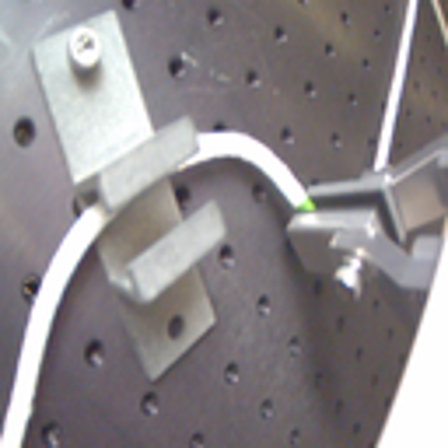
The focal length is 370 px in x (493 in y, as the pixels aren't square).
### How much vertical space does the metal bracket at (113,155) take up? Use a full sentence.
The metal bracket at (113,155) rises 0.028 metres from the work surface.

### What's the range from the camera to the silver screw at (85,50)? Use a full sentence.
The distance from the camera to the silver screw at (85,50) is 0.098 metres.

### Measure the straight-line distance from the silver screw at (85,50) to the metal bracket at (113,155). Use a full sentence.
The real-world distance between the silver screw at (85,50) and the metal bracket at (113,155) is approximately 0.025 metres.

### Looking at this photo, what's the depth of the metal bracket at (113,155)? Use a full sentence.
By my estimate, the metal bracket at (113,155) is 0.106 metres from the camera.

